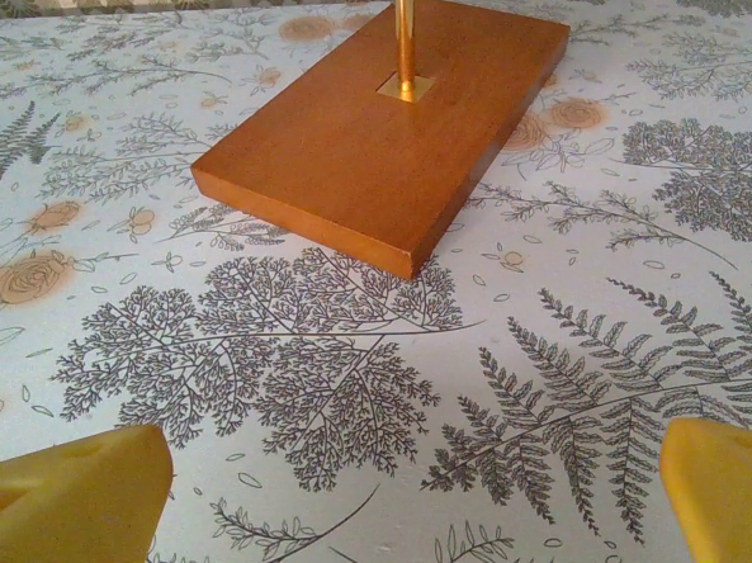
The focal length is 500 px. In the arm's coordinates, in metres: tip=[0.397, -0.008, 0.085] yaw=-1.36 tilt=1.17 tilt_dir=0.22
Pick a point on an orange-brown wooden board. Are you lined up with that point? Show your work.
Orange-brown wooden board: at (381, 132)
Spot straight below the gripper: (423, 538)
Error right in the image ≈ -0.016 m
Error up in the image ≈ 0.175 m
Image right, in the arm's axes = (cos(yaw), sin(yaw)) = (cos(-1.36), sin(-1.36)) = (0.209, -0.978)
Image up, in the arm's axes = (-sin(yaw), cos(yaw)) = (0.978, 0.209)
Move = error right * image right + error up * image up = -0.016 * (0.209, -0.978) + 0.175 * (0.978, 0.209) = (0.168, 0.052) m
Goal = tip + move = (0.397, -0.008) + (0.168, 0.052) = (0.565, 0.044) m
Distance to move = sqrt(0.168^2 + 0.052^2) = 0.176 m
Lined up (within 0.02 m)? 0.176 >= 0.02, so no
